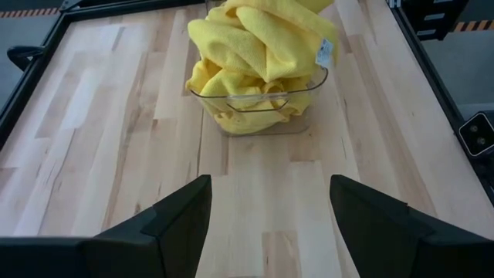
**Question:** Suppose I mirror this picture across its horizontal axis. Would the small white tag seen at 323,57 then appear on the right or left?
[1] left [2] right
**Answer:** 2

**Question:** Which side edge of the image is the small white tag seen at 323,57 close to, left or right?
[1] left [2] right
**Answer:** 2

